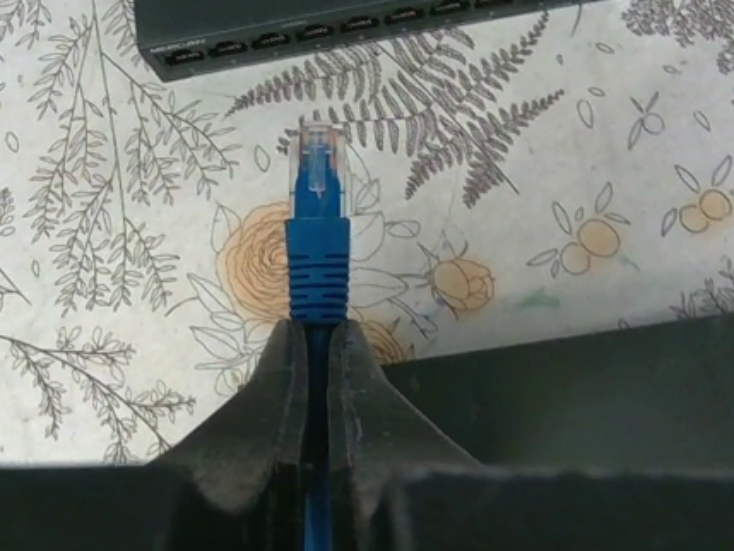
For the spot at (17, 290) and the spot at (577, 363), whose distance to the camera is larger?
The spot at (17, 290).
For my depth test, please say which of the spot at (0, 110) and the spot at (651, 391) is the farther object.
The spot at (0, 110).
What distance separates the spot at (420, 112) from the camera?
24.2 cm.
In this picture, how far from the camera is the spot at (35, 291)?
23.9 cm.
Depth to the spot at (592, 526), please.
3.3 cm.
